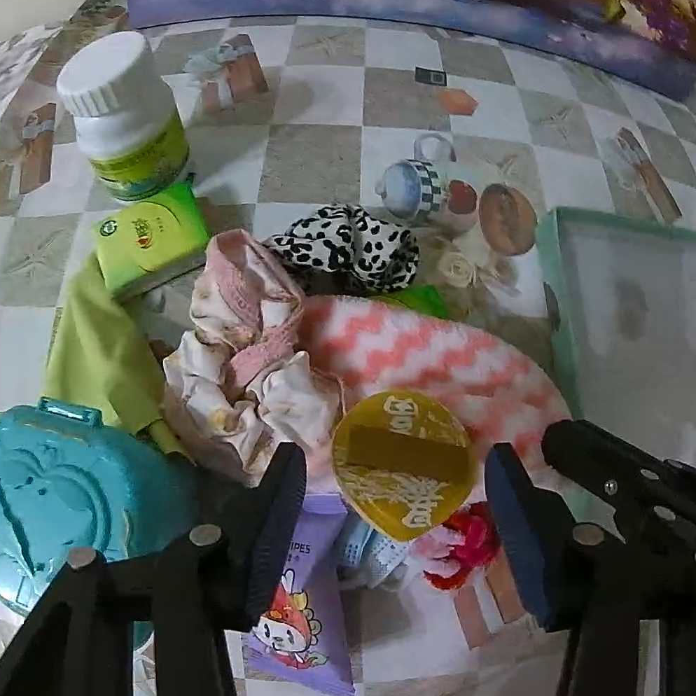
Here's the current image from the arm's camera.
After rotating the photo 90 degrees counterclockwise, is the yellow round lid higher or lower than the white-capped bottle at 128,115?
higher
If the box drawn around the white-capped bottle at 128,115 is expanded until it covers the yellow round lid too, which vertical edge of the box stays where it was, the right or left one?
left
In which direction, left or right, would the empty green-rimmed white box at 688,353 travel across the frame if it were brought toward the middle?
left
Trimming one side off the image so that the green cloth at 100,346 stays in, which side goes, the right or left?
right
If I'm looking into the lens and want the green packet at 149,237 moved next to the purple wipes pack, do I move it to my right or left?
left
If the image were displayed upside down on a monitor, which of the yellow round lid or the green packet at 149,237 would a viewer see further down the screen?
the green packet
